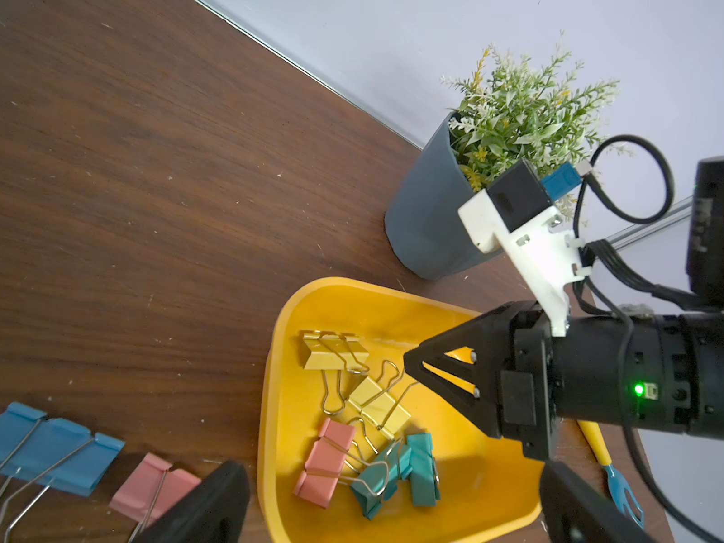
Tell me if the grey-blue plant pot near (x=425, y=220) is beyond 20 inches from the camera. Return JSON. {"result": false}
Which one is deeper in the image, the point at (x=134, y=242) or the blue clip near (x=44, y=444)? Return JSON. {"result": "point at (x=134, y=242)"}
From the camera's point of view, is the pink clip near (x=154, y=483) or the point at (x=339, y=483) farther away? Return JSON. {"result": "point at (x=339, y=483)"}
Between the point at (x=211, y=292) and the point at (x=101, y=447), which is further from where the shot was taken? Return JSON. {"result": "point at (x=211, y=292)"}
